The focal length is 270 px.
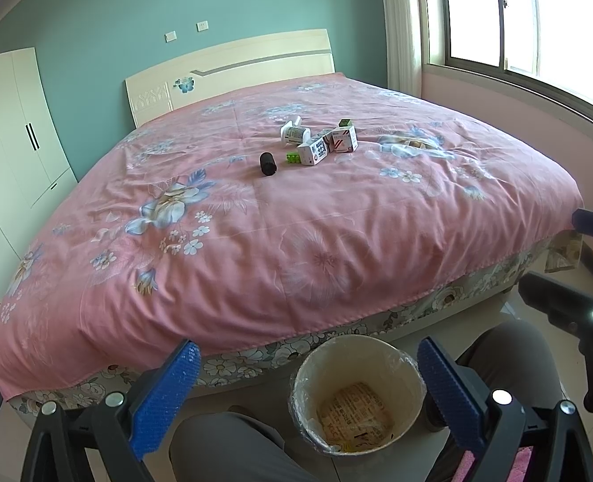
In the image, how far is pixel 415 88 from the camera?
72.35 inches

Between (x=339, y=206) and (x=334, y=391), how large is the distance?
1.639 ft

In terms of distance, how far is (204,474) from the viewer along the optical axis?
0.22 metres

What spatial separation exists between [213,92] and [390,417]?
7.894ft

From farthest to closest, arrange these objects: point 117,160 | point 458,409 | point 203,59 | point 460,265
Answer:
point 203,59 → point 117,160 → point 460,265 → point 458,409

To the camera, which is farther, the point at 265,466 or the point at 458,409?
the point at 265,466

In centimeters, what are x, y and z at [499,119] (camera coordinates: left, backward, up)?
(-123.7, -121.6, 80.2)

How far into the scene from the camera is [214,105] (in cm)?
167.0

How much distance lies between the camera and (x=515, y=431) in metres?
0.04

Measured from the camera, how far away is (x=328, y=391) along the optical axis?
2.036ft

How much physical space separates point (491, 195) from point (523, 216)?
10.5 centimetres

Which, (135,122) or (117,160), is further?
(135,122)

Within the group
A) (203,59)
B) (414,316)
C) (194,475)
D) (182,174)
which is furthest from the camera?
(203,59)

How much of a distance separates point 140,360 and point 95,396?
241 millimetres

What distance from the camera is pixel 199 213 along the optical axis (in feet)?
1.60

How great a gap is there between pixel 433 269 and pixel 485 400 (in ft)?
1.33

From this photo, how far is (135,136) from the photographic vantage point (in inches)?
61.68

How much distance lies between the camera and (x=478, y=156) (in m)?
0.57

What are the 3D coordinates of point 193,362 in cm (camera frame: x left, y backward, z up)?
(4.5, -10.1, -5.0)

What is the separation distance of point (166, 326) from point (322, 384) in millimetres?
397

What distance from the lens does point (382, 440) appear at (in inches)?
21.00

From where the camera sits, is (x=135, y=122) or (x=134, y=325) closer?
(x=134, y=325)

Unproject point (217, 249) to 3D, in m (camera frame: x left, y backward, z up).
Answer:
(0.120, -0.403, -0.011)
